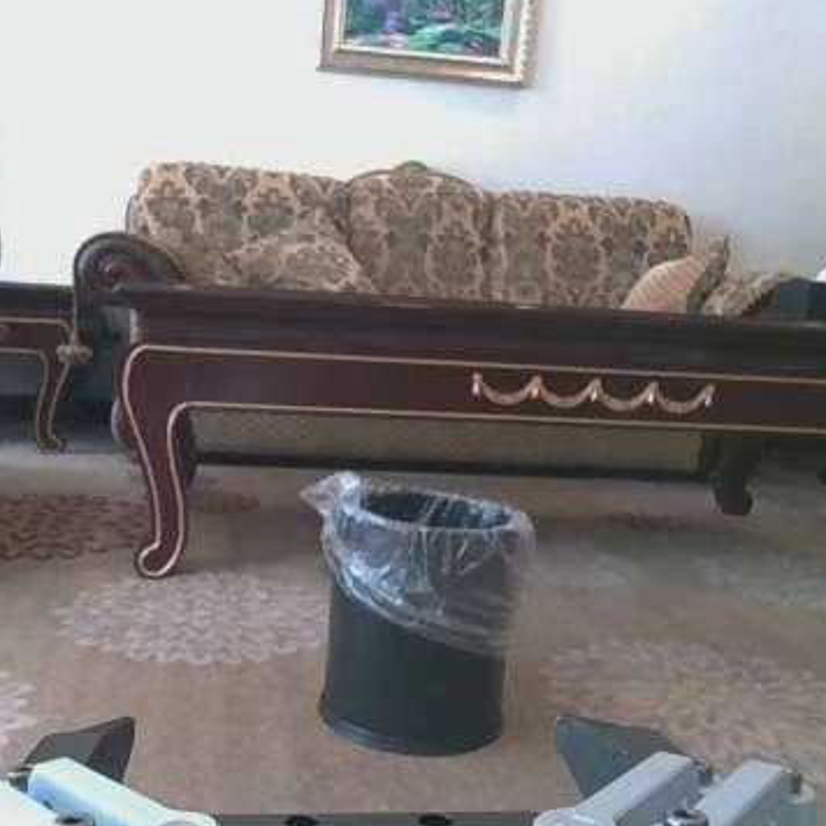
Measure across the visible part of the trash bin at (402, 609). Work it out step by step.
True span ≈ 33.2 cm
Opposite edges: (378, 749), (424, 491)
Apparent span = √((424 − 378)² + (749 − 491)²) = 262 px
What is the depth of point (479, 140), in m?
3.52
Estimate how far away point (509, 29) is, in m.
3.42
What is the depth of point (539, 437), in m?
2.69
